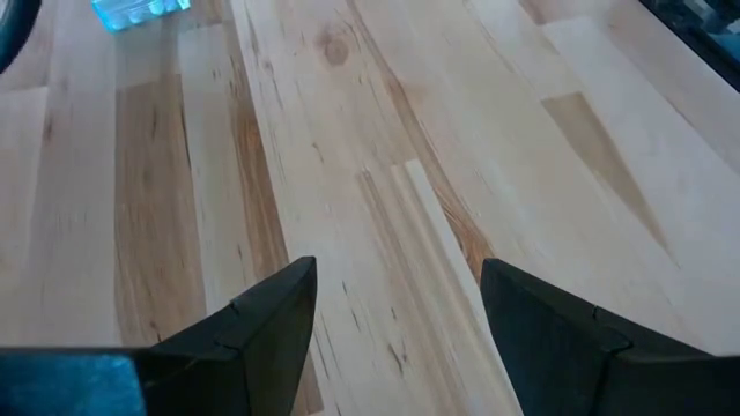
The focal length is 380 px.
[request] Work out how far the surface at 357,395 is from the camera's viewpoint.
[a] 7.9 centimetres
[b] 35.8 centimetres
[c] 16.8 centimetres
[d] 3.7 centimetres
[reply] c
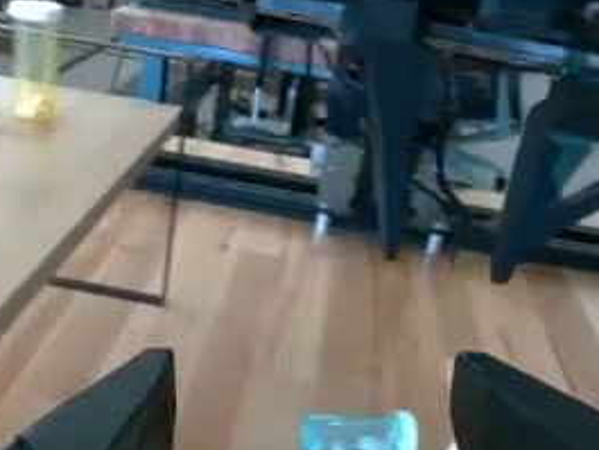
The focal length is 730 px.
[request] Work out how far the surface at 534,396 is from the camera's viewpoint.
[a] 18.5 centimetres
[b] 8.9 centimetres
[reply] b
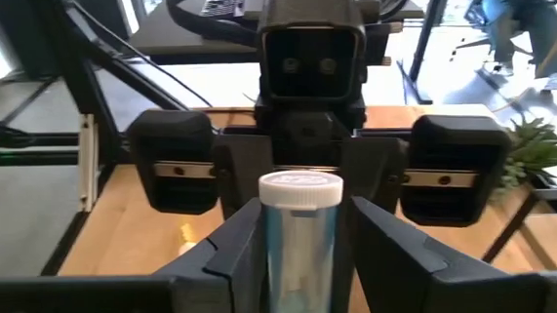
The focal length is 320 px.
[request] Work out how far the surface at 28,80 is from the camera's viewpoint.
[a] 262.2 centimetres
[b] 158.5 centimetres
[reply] a
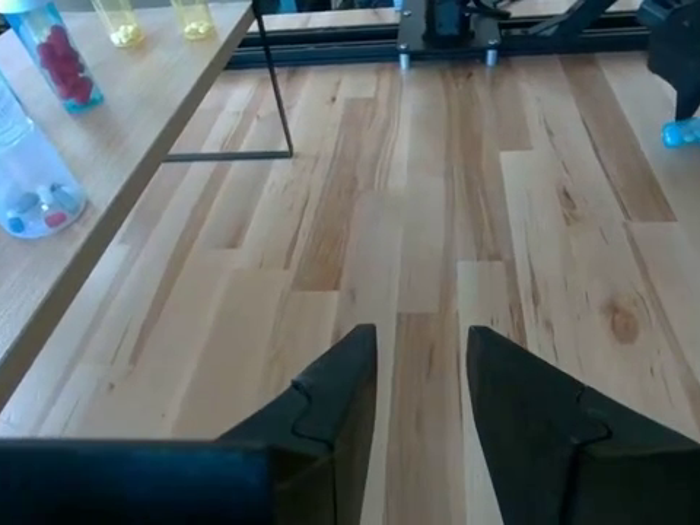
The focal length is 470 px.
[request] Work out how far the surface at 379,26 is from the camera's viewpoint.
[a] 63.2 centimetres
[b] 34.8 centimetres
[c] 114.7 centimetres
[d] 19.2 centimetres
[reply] a
